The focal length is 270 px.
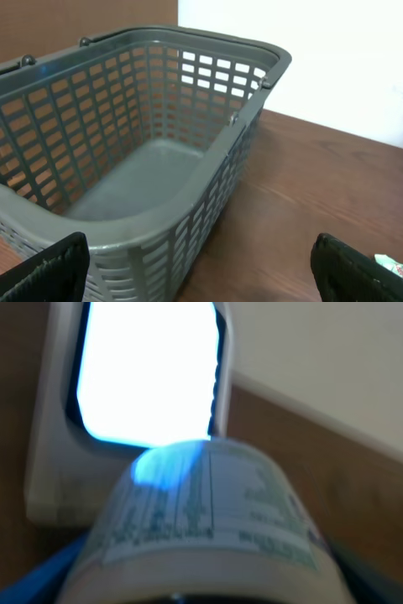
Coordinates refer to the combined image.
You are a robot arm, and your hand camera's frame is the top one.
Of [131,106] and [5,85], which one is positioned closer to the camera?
[5,85]

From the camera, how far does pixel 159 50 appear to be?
52.8 centimetres

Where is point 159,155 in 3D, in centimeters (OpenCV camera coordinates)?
(-9.4, 0.8, 61.5)

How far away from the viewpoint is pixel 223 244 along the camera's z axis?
0.458 meters

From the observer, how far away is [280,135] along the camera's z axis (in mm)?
730

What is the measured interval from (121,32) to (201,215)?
366 mm

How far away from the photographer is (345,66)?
0.679 metres

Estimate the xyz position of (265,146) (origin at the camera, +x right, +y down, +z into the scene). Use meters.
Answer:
(0.160, -0.012, 0.685)

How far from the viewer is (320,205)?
0.540m

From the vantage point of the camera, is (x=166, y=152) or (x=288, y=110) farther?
(x=288, y=110)

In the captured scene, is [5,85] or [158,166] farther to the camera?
[158,166]

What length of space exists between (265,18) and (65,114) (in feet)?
1.843

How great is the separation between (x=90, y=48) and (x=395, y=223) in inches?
24.46

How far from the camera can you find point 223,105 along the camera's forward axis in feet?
1.699

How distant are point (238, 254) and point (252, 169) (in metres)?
0.216

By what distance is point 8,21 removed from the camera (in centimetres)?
43.2

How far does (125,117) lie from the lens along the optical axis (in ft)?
1.826
